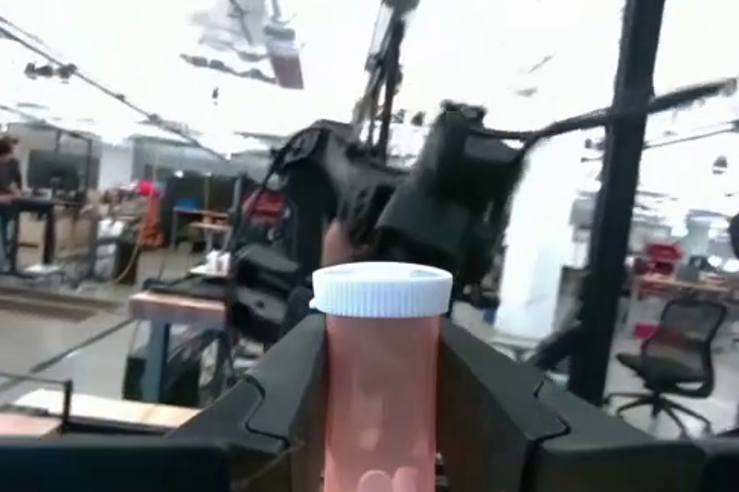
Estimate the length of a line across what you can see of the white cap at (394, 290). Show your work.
Actual size ≈ 2.6 cm
Opposite edges: (313, 290), (450, 290)
Size in pixels = 450 - 313 = 137 px
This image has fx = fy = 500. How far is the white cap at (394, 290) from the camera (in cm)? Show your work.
Depth = focal length * actual size / size in pixels = 500 * 2.6 / 137 = 9.5 cm
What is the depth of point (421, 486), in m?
0.09
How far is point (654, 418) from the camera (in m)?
3.14
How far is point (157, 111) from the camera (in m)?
5.09
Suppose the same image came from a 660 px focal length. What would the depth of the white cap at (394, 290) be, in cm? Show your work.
Depth = focal length * actual size / size in pixels = 660 * 2.6 / 137 = 12.5 cm
